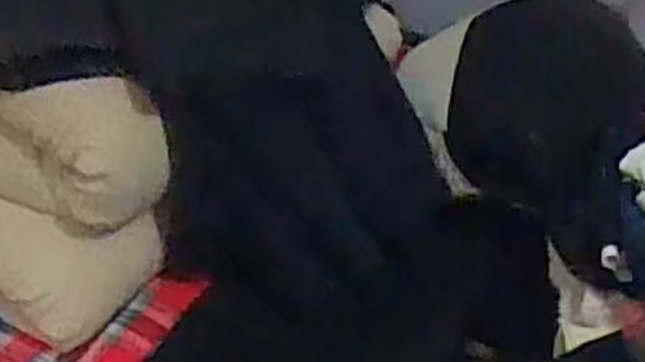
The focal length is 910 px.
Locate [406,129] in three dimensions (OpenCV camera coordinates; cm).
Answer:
(9.6, -5.8, 101.9)

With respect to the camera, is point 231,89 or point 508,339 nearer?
point 231,89

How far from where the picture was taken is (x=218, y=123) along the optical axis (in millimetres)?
972

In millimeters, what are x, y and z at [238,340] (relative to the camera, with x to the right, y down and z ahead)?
(-93, 180, 1054)

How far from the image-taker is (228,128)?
0.97 meters

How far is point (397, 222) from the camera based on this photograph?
1035 millimetres

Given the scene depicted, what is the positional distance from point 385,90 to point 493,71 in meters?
0.29

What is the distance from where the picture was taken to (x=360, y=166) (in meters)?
1.02

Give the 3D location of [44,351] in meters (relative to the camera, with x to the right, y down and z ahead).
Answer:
(-0.285, 0.176, 0.995)

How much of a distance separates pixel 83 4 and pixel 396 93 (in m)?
0.37

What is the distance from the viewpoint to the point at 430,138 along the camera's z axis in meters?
1.02

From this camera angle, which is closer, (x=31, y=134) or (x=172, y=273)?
(x=31, y=134)

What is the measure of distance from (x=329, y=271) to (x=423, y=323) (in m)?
0.13

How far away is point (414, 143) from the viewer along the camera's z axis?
3.354ft

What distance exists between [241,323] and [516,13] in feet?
1.73

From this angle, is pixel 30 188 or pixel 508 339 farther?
pixel 508 339

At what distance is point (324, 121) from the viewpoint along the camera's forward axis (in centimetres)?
100.2

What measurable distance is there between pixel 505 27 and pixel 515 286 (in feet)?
1.19

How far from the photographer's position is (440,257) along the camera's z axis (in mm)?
1041

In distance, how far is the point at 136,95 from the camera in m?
0.90

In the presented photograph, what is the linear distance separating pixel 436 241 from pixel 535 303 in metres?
0.14
